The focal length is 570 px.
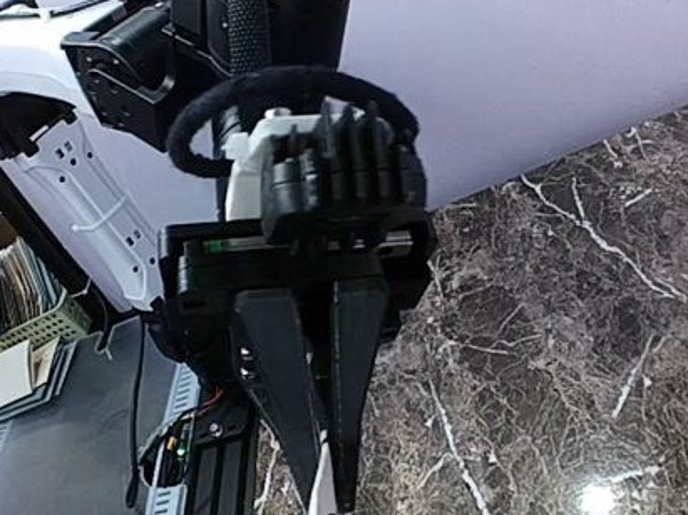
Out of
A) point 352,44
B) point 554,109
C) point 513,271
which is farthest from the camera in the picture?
point 554,109

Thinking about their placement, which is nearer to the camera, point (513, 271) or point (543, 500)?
point (543, 500)

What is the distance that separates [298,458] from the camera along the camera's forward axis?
176 millimetres

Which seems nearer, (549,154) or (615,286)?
(615,286)

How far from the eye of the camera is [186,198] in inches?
29.44

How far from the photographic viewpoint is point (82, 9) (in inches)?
12.03

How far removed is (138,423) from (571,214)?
0.555 meters

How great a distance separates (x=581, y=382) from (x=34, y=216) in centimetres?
72.5

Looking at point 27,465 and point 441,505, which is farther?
point 27,465

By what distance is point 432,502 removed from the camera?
0.421 metres

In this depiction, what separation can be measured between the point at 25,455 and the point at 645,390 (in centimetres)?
75.1

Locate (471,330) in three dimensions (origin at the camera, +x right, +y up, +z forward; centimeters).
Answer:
(12.2, -7.0, 54.0)

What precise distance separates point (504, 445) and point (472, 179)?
40.0cm

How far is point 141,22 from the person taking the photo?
254mm

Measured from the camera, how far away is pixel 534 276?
55.7 centimetres

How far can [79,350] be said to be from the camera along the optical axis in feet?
2.727

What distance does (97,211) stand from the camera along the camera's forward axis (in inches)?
18.94

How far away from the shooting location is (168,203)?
74.9 centimetres

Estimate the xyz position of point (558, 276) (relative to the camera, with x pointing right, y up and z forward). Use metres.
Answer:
(0.212, -0.019, 0.542)

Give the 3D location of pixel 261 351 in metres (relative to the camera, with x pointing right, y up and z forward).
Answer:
(-0.026, -0.030, 0.182)

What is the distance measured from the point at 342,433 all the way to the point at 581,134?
651 mm

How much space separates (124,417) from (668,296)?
620 millimetres

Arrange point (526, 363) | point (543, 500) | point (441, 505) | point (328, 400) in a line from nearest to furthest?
point (328, 400)
point (543, 500)
point (441, 505)
point (526, 363)
